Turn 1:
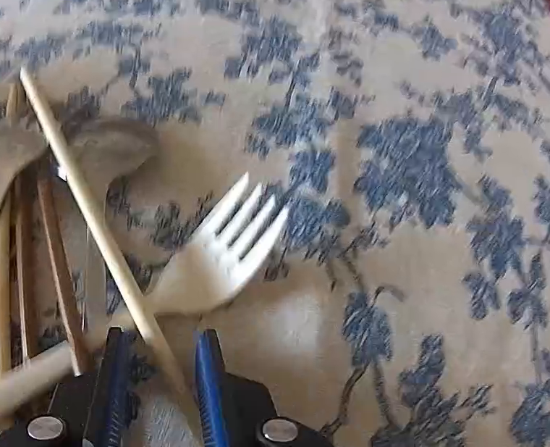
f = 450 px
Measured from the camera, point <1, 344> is 116 mm away.
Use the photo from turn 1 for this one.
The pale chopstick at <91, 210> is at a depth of 138 mm.
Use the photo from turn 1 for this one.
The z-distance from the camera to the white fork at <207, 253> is 142 mm.
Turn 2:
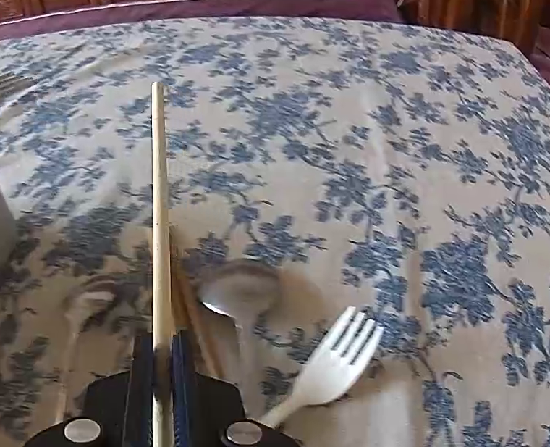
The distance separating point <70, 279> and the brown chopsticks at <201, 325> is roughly 87 mm.
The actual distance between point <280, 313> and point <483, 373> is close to 114 mm.
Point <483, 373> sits 203 mm from the camera.
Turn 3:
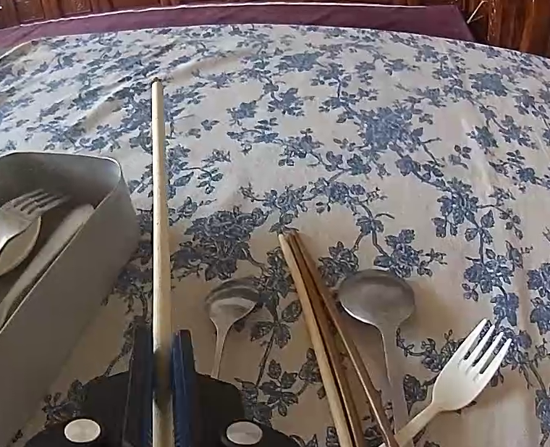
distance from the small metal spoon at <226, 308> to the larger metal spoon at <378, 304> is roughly 85 mm
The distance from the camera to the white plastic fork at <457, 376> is 204 mm.
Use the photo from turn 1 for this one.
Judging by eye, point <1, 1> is 250 mm from the camera.
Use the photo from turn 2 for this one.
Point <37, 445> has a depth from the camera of 65 mm.
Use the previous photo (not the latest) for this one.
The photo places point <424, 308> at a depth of 233 mm.
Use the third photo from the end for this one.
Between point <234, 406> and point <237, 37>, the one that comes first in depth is point <234, 406>.
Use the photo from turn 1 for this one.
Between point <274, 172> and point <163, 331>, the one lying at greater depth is point <274, 172>.
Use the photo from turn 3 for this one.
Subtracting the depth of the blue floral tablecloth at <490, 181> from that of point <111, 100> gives 131 mm.
